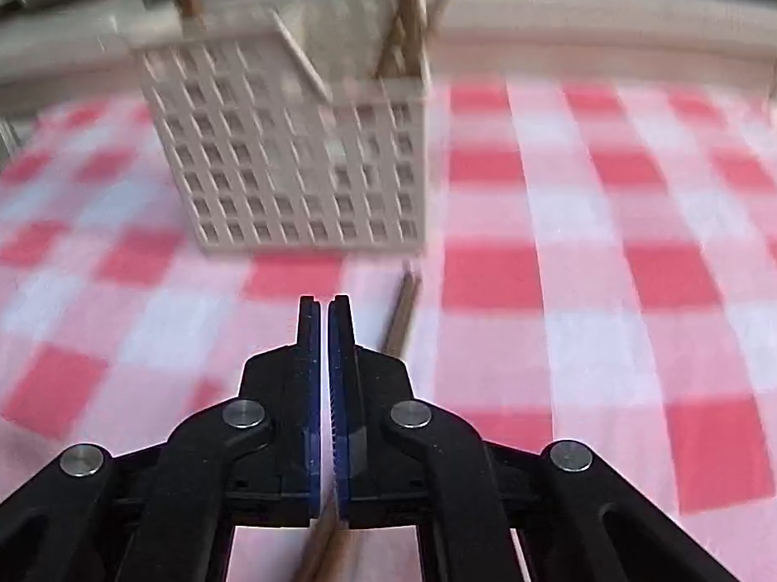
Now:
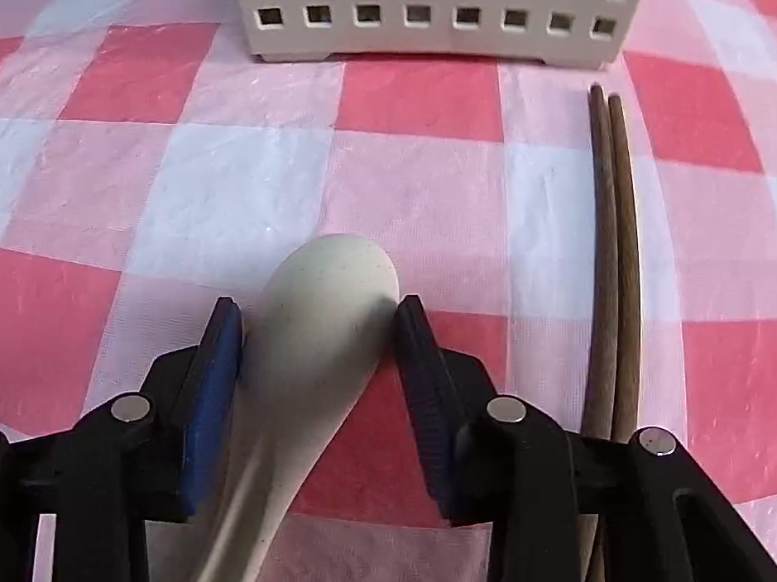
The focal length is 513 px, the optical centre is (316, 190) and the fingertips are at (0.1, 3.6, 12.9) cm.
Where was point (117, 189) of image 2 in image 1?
[117, 322]
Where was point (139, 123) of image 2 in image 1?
[135, 286]
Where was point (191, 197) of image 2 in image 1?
[155, 328]
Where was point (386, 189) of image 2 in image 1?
[258, 329]
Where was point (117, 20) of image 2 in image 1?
[130, 220]
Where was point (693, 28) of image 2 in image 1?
[521, 213]
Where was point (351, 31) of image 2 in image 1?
[253, 240]
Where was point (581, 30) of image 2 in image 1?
[392, 231]
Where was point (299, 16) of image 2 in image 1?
[224, 230]
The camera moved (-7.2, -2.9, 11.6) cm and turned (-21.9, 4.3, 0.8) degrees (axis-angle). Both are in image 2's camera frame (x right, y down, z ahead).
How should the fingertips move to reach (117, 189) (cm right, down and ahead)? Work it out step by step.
Same point in image 1: (117, 322)
Lens distortion: too large to triangulate
Depth ≈ 16.6 cm
Right of the camera ≈ -6.8 cm
Down from the camera ≈ 0.0 cm
From the fingertips = (right, down, depth) - fingertips = (-6.8, 0.0, 16.6) - (0.1, 3.6, 12.9) = (-6.9, -3.6, 3.7) cm
Is that point where the fingertips would close? no
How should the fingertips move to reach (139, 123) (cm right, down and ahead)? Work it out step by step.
Same point in image 1: (135, 286)
Lens distortion: too large to triangulate
Depth ≈ 18.1 cm
Right of the camera ≈ -6.6 cm
Down from the camera ≈ -2.5 cm
From the fingertips = (right, down, depth) - fingertips = (-6.6, -2.5, 18.1) - (0.1, 3.6, 12.9) = (-6.7, -6.1, 5.2) cm
Is that point where the fingertips would close? no
